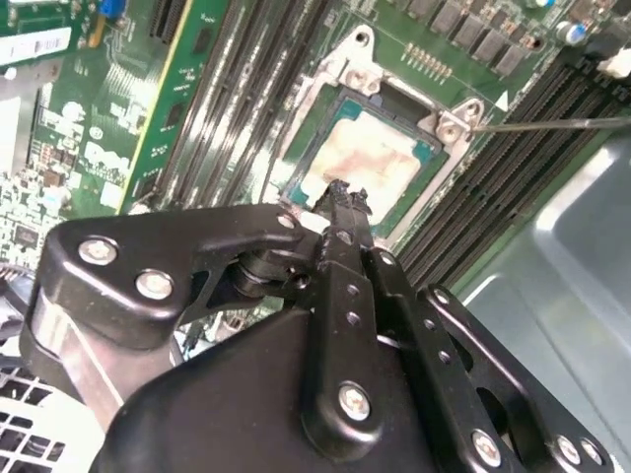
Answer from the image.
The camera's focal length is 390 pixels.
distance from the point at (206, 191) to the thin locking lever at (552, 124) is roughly 142 mm
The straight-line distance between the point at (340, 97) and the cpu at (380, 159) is 31 mm.
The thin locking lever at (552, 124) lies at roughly 131 mm from the camera.
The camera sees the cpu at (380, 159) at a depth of 169 mm.
